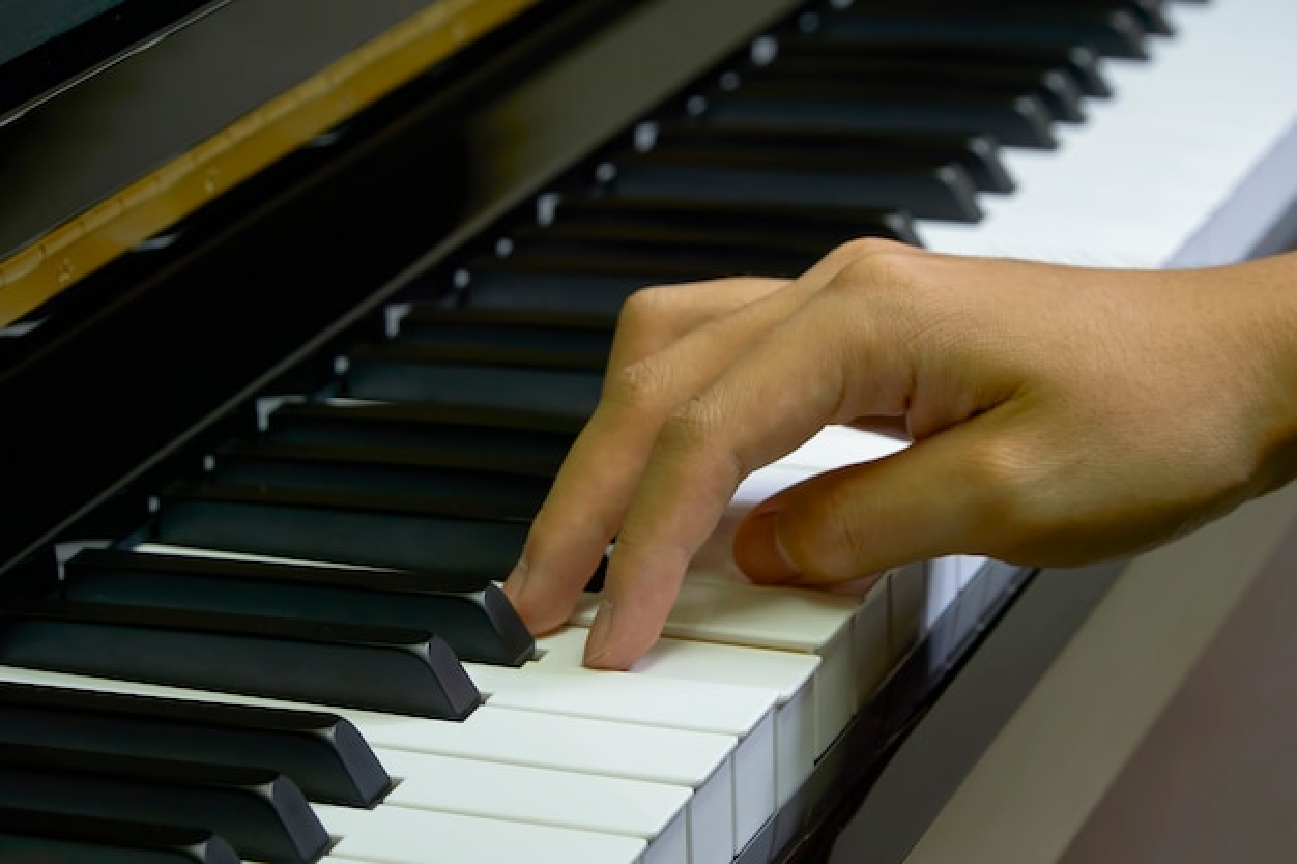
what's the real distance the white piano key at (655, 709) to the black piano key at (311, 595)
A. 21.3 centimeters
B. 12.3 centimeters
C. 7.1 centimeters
C.

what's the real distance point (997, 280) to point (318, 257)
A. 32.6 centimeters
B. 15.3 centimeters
B.

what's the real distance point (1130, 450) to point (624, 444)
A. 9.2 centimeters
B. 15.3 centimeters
A.

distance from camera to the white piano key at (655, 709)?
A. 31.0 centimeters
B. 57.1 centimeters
B.

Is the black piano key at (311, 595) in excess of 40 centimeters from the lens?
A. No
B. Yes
B.

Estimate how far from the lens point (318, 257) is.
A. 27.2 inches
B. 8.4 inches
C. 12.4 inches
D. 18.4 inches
A.

